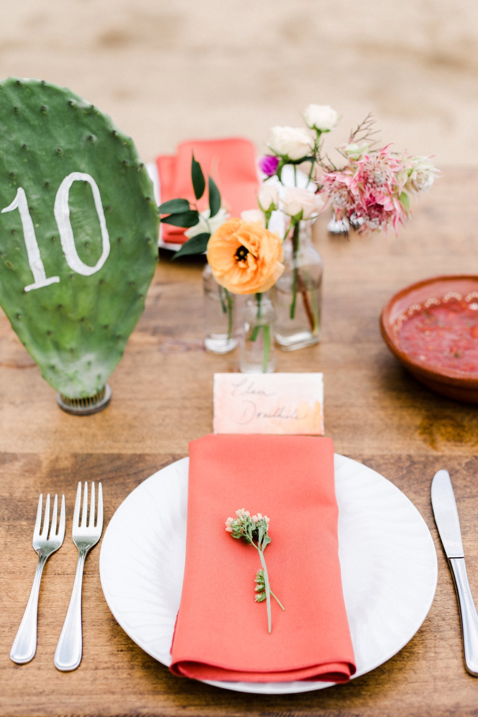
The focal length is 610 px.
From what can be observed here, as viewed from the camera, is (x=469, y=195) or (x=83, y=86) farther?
(x=83, y=86)

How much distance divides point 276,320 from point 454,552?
480 mm

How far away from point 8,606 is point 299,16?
233 inches

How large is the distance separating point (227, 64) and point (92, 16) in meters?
1.61

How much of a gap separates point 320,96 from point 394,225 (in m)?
3.90

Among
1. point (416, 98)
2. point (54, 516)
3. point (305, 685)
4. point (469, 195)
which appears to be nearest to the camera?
point (305, 685)

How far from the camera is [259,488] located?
0.72 metres

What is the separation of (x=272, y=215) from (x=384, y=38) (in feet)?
15.2

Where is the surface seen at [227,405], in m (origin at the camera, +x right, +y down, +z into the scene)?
(-0.02, 0.07, 0.86)

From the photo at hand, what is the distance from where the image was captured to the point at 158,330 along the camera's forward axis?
1097mm

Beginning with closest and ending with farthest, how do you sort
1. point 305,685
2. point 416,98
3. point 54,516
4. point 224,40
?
1. point 305,685
2. point 54,516
3. point 416,98
4. point 224,40

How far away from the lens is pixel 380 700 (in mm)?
552

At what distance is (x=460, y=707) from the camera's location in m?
0.55

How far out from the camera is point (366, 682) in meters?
0.56

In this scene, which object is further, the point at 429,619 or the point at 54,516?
the point at 54,516

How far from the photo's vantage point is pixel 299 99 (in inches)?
167

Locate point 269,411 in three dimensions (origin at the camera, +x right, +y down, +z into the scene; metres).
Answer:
(0.04, 0.07, 0.86)

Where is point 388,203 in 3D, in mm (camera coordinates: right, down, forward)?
(190, -196, 771)

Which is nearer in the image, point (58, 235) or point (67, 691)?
point (67, 691)

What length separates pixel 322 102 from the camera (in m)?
4.15

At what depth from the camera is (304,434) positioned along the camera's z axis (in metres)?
0.85

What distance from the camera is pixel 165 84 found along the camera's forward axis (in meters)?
4.37

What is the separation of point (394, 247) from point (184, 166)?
1.61 feet
